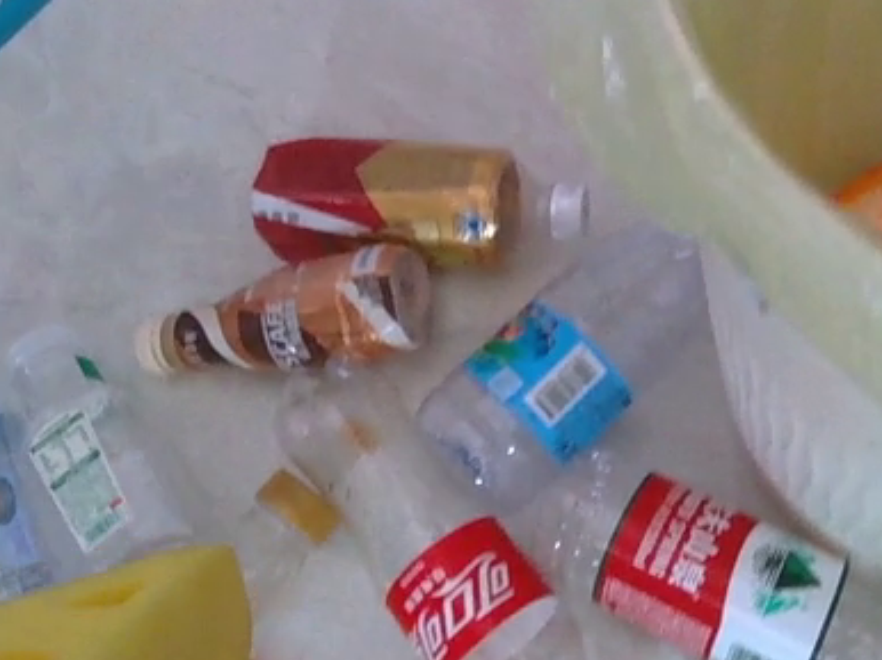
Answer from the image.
**To keep the blue-label bottle near (544, 382) from colliding with the red-and-gold bottle near (389, 199), which sideways direction in the image should it not be moved, left or right?**
left

**From the camera's view, which side of the blue-label bottle near (544, 382) should you push, left or right, to slide it away from the red-and-gold bottle near (389, 199)?**
left

